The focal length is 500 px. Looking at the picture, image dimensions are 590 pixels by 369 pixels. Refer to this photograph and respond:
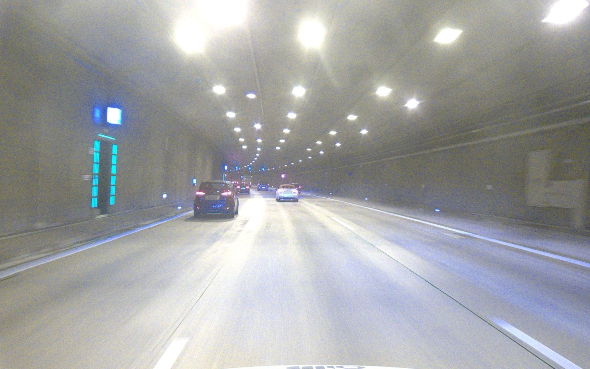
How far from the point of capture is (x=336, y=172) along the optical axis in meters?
70.5

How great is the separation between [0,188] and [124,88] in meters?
8.28

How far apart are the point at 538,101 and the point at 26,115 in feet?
58.5

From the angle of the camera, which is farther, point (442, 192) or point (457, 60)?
point (442, 192)

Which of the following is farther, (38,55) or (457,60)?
(457,60)

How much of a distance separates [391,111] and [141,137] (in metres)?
11.7

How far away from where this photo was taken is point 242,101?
23623 mm

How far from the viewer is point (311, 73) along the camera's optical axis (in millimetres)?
16846

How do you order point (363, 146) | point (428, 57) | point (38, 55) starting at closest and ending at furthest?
1. point (38, 55)
2. point (428, 57)
3. point (363, 146)

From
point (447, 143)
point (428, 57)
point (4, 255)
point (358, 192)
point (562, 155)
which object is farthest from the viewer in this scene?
point (358, 192)

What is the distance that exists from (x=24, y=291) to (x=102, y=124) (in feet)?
36.0

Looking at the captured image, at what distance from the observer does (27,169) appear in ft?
39.3

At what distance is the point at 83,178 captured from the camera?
50.6 ft

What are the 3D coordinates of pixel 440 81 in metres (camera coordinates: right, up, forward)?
(4.80, 3.27, 16.99)

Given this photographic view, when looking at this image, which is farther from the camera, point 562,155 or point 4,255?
point 562,155

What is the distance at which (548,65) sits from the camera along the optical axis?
14.2m

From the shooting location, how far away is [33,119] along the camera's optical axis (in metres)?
12.1

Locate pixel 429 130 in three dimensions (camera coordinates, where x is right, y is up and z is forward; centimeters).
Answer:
(790, 298, 3030)

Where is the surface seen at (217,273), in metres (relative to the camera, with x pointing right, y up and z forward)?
(-1.42, -1.49, 8.50)

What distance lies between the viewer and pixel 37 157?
40.6ft

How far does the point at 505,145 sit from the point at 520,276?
1495cm

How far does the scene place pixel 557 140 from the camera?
18.0 m

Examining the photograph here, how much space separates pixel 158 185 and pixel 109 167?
24.8 feet
